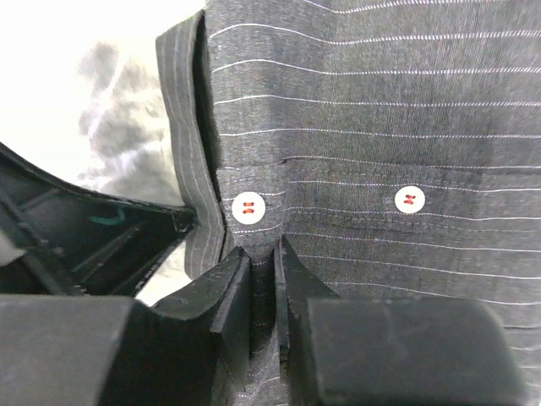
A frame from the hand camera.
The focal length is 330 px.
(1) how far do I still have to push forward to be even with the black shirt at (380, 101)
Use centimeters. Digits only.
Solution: 5.2
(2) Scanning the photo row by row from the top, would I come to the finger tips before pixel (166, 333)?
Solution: Yes
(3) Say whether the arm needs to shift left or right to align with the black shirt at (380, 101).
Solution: right
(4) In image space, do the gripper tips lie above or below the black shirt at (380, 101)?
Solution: Below
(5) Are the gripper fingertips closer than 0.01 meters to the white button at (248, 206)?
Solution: No
